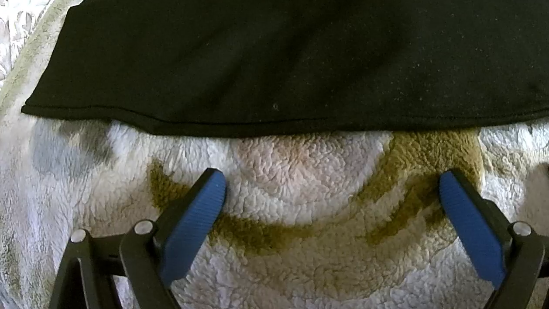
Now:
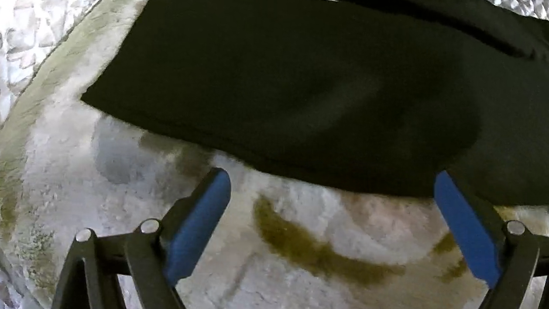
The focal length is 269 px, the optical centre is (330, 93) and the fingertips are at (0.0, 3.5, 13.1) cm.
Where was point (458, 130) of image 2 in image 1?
[383, 48]
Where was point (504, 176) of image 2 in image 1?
[452, 92]
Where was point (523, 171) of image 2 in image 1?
[481, 83]
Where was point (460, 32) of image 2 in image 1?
out of view
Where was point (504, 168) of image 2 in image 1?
[451, 82]
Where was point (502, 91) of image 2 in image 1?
[441, 0]
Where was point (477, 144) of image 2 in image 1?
[409, 58]
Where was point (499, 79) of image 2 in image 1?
out of view
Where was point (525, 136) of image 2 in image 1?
[480, 43]
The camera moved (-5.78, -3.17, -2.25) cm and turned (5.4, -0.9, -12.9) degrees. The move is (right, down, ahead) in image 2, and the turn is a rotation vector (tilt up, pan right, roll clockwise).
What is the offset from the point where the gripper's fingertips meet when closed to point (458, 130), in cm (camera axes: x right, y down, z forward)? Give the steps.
Same point in image 1: (383, 48)
Lens distortion: too large to triangulate
Estimated depth ~ 17.1 cm
Right of the camera ~ 9.0 cm
Down from the camera ~ 2.6 cm
From the fingertips = (right, down, depth) - fingertips = (9.0, 2.6, 17.1) - (0.0, 3.5, 13.1) = (9.0, -0.9, 4.0) cm
Between the fingers? no
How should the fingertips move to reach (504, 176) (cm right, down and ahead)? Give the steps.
Same point in image 1: (452, 92)
Lens distortion: too large to triangulate
Estimated depth ~ 15.0 cm
Right of the camera ~ 12.0 cm
Down from the camera ~ 5.7 cm
From the fingertips = (right, down, depth) - fingertips = (12.0, 5.7, 15.0) - (0.0, 3.5, 13.1) = (12.0, 2.2, 1.9) cm
Between the fingers? no
